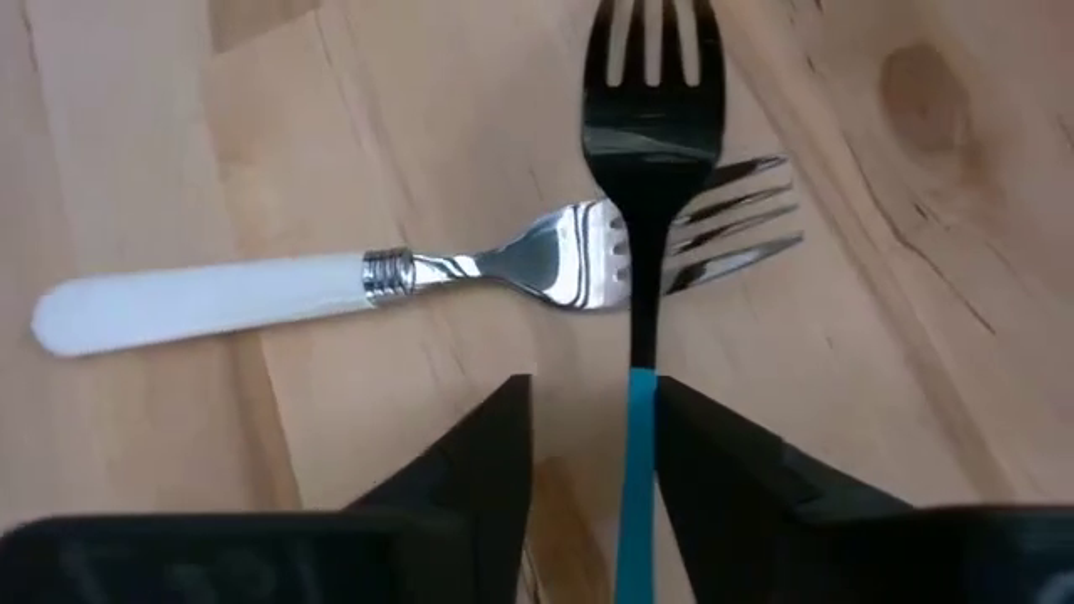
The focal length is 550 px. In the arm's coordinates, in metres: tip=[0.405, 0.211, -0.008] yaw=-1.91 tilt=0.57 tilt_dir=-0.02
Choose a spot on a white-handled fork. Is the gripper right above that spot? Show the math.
White-handled fork: at (106, 312)
Going straight down, the gripper lands at: (600, 395)
Offset right in the image ≈ -0.119 m
Offset up in the image ≈ 0.019 m
Image right, in the arm's axes = (cos(yaw), sin(yaw)) = (cos(-1.91), sin(-1.91)) = (-0.333, -0.943)
Image up, in the arm's axes = (-sin(yaw), cos(yaw)) = (0.943, -0.333)
Move = offset right × image right + offset up × image up = -0.119 × (-0.333, -0.943) + 0.019 × (0.943, -0.333) = (0.058, 0.106) m
Goal = tip + move = (0.405, 0.211) + (0.058, 0.106) = (0.463, 0.317) m
Length of the move = √(0.058² + 0.106²) = 0.121 m
Lined up (within 0.02 m)? 0.121 ≥ 0.02, so no
